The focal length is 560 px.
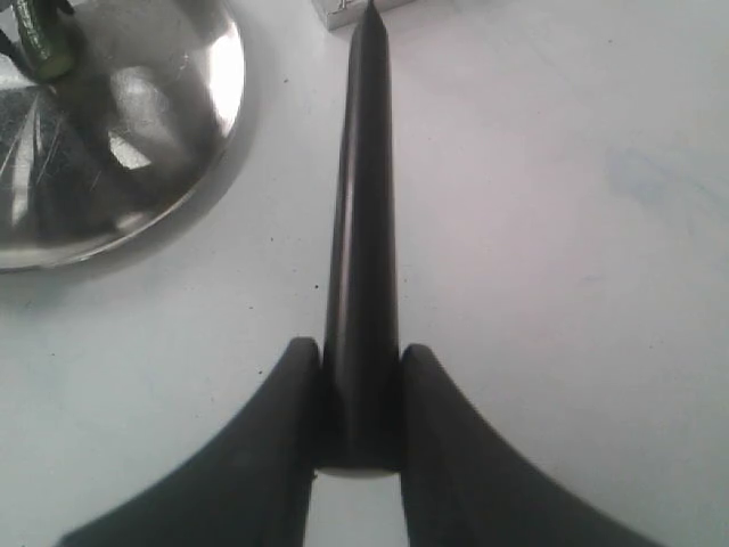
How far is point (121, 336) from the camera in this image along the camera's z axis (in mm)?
331

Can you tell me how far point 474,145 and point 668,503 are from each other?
0.801 ft

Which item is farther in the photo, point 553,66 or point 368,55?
point 553,66

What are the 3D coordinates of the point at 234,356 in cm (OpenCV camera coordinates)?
(-7.6, 6.2, 33.0)

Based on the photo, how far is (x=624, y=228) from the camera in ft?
1.222

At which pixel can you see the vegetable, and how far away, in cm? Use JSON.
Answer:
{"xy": [46, 39], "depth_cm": 37.5}

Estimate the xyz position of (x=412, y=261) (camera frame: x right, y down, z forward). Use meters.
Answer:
(0.032, 0.007, 0.358)

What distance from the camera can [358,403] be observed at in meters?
0.109

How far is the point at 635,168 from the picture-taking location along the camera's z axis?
0.389 meters

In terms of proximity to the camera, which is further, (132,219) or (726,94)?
(726,94)

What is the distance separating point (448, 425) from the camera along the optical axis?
0.086m

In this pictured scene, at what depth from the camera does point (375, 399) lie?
4.34 inches

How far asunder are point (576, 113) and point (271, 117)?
21.7cm

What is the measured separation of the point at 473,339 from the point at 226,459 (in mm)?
276

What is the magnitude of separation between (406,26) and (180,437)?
32.3 cm

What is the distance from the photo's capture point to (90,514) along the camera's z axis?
29.8 cm

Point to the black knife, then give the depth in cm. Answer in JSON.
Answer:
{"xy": [362, 218], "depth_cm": 13.6}

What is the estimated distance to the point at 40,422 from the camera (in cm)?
31.3

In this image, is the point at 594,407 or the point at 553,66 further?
the point at 553,66
